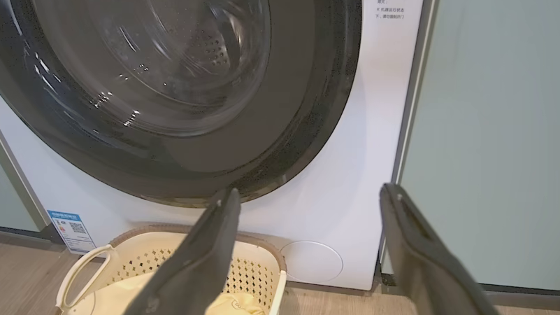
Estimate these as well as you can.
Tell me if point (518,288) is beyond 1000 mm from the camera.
no

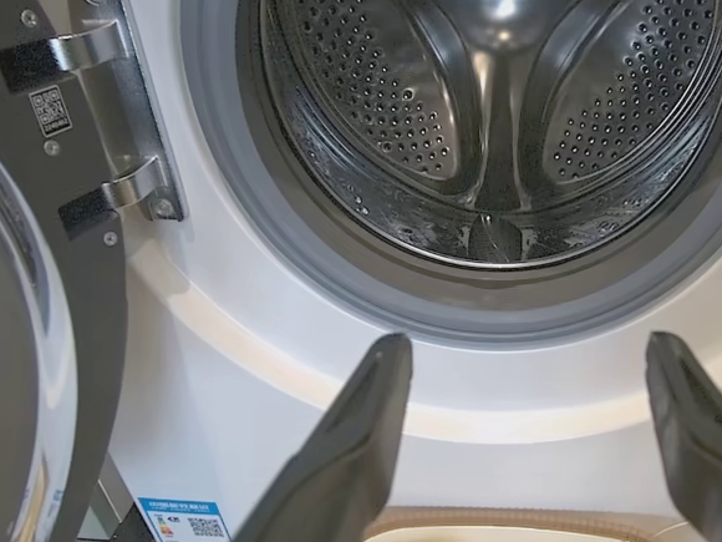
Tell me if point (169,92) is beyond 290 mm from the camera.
yes

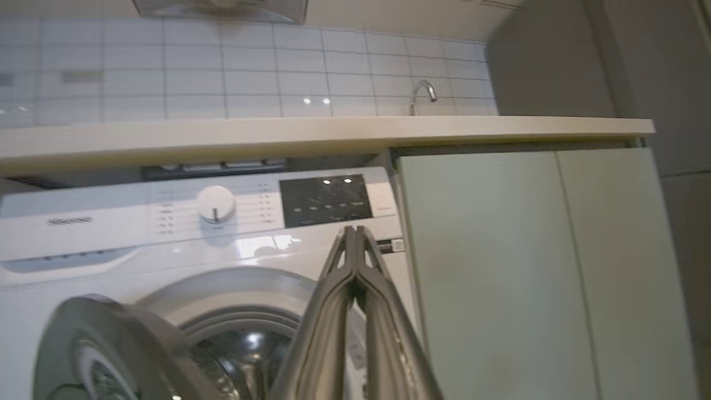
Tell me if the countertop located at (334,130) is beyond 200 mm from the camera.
yes

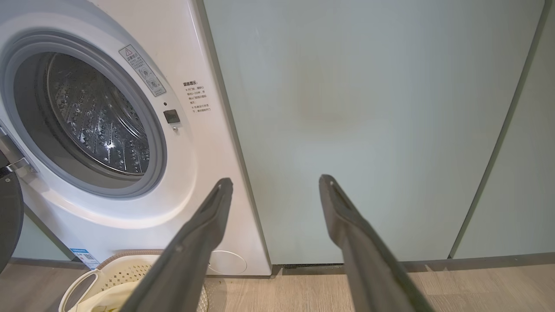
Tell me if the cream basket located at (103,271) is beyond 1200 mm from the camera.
no

